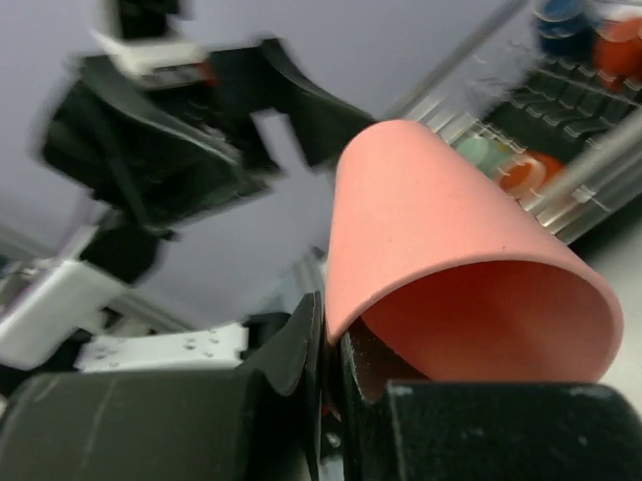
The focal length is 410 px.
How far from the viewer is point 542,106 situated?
0.555 meters

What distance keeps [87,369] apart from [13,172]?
349mm

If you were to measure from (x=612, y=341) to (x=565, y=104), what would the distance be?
533 mm

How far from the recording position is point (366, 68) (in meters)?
0.625

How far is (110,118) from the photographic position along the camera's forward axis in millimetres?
222

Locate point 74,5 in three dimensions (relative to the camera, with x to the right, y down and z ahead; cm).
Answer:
(-30.6, -29.1, 51.5)

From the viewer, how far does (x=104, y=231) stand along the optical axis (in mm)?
346

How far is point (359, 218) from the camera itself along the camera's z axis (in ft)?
0.408

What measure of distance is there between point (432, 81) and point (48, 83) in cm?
52.2

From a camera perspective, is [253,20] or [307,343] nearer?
[307,343]

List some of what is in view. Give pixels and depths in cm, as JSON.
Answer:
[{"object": "orange-red cup", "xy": [523, 173], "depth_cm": 38.7}, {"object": "teal mug", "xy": [476, 149], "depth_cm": 45.0}]

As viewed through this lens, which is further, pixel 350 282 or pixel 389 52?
pixel 389 52

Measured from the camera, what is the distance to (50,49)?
0.537 metres

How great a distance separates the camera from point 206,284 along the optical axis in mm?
806

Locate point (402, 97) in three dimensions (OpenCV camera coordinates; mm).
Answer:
(132, -231, 660)

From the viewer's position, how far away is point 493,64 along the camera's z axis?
0.580 meters

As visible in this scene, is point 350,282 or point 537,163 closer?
point 350,282
